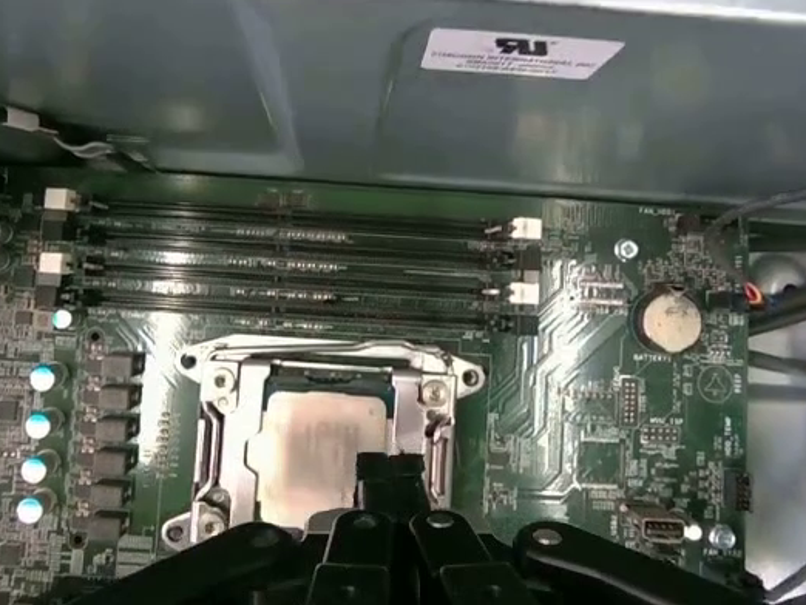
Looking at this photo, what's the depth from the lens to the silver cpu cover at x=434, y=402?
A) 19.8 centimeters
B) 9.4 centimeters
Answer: A)
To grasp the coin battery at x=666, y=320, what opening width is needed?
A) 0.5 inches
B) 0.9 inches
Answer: B)
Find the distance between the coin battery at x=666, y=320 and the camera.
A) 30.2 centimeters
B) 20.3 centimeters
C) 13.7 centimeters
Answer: B)
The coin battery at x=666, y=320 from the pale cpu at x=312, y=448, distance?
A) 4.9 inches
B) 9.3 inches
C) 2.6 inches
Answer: A)
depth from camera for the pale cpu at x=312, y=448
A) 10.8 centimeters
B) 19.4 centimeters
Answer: B)
